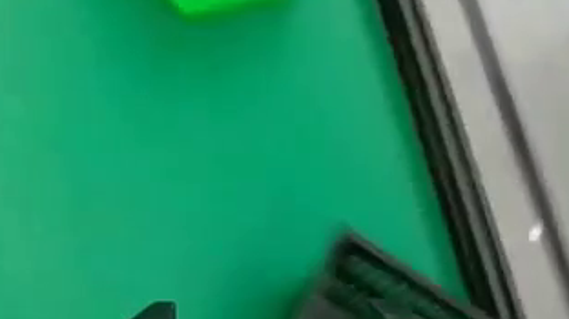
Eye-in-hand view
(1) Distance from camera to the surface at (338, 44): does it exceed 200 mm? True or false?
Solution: true
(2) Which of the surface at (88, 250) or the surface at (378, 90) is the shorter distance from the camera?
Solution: surface at (88, 250)
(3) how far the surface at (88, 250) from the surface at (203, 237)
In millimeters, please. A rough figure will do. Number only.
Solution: 56
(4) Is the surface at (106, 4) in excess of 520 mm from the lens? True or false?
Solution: false
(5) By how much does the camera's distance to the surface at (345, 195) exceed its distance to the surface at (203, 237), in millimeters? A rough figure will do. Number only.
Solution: 48
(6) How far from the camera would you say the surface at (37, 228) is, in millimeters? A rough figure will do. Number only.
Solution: 247
